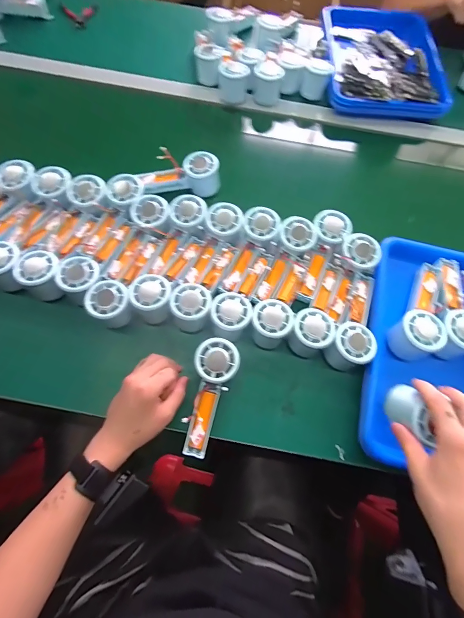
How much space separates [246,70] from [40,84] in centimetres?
57.1

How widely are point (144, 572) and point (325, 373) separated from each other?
36.1 centimetres

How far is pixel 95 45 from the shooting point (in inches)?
32.52

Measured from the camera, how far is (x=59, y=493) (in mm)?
394

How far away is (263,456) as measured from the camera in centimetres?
55.5

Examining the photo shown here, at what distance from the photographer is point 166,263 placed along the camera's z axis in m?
0.507

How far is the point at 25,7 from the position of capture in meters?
0.724

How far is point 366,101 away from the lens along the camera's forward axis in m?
0.643

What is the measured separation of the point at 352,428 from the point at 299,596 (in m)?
0.218

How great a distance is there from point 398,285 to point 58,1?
3.267 feet

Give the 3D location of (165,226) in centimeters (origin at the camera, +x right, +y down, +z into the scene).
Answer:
(-11.1, -13.8, 53.6)

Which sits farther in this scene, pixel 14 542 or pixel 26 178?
pixel 26 178

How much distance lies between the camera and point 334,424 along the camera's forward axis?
476mm

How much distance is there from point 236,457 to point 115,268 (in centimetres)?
38.0

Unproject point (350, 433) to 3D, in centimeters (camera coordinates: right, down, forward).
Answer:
(16.9, 17.6, 47.4)

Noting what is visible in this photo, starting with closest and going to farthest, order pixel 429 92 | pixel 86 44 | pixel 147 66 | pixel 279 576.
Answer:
pixel 279 576
pixel 429 92
pixel 86 44
pixel 147 66

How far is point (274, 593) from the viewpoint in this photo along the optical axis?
43.6 cm

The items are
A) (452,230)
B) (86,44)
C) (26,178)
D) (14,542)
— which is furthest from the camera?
(452,230)

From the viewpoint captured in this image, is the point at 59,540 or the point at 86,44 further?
the point at 86,44

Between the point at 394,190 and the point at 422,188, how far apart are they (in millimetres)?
91

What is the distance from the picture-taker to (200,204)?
0.511 m

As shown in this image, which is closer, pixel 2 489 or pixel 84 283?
pixel 84 283

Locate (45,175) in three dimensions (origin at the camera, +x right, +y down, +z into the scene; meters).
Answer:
(-0.292, -0.211, 0.507)
